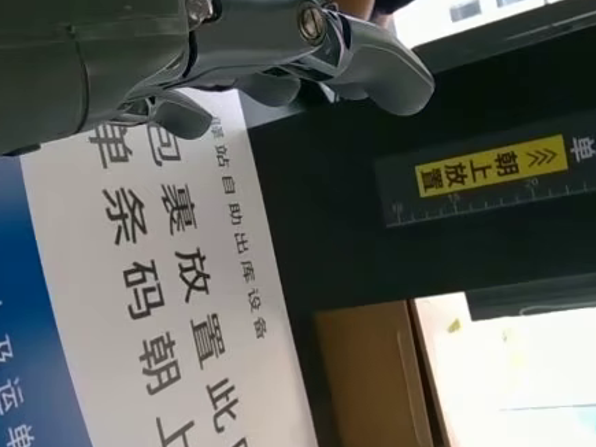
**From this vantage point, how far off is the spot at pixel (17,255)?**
The range from the camera to the spot at pixel (17,255) is 254 millimeters.

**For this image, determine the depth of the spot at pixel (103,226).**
The distance from the camera to the spot at pixel (103,226) is 309 millimeters.

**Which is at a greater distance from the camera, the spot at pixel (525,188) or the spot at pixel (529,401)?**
Between the spot at pixel (525,188) and the spot at pixel (529,401), the object deeper in the scene is the spot at pixel (529,401).

